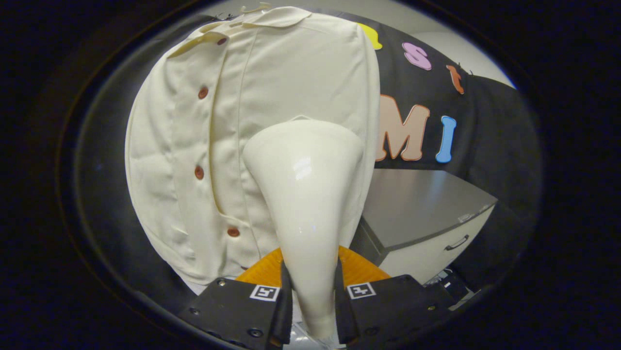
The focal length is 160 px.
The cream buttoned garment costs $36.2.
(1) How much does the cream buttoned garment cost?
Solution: $36.2
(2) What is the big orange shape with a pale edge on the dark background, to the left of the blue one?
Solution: A letter M
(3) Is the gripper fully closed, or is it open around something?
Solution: It is partly open, with its jaws around a smooth white object.
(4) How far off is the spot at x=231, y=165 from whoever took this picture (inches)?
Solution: 5.6
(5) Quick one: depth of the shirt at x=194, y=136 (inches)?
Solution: 5.1
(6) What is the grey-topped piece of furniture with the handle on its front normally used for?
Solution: Storing things
